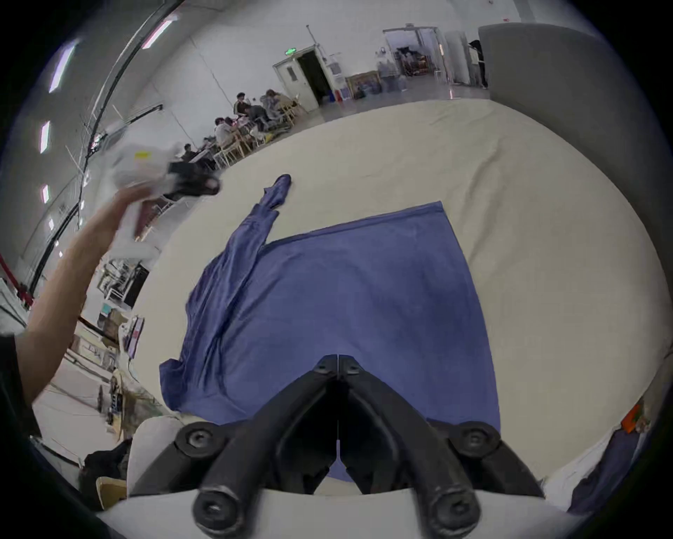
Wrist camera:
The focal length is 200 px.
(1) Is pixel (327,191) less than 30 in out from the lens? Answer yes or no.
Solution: Yes.
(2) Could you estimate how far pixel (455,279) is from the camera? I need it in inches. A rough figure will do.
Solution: 9 in.
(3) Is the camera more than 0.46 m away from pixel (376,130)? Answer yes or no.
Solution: Yes.
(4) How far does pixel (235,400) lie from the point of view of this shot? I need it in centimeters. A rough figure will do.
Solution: 24 cm.
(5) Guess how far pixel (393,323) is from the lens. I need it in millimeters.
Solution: 240 mm.
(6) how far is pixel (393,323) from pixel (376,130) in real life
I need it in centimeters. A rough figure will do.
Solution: 75 cm.
